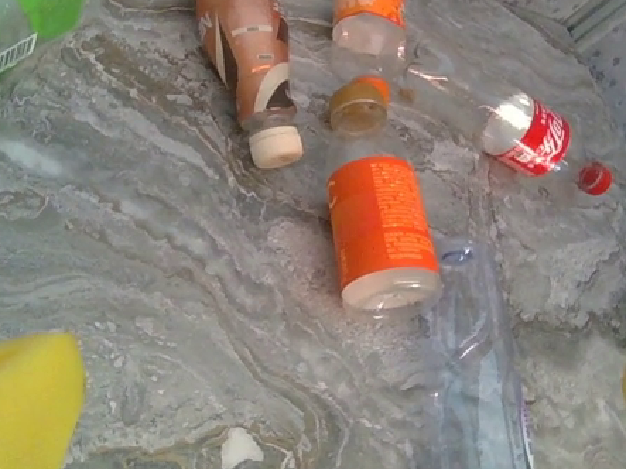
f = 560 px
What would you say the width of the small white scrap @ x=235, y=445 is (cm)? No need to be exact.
About 2 centimetres.

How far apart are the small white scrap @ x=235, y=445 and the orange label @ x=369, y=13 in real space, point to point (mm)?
That's roughly 309 millimetres.

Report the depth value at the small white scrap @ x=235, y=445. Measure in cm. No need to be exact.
I'd estimate 27 centimetres.

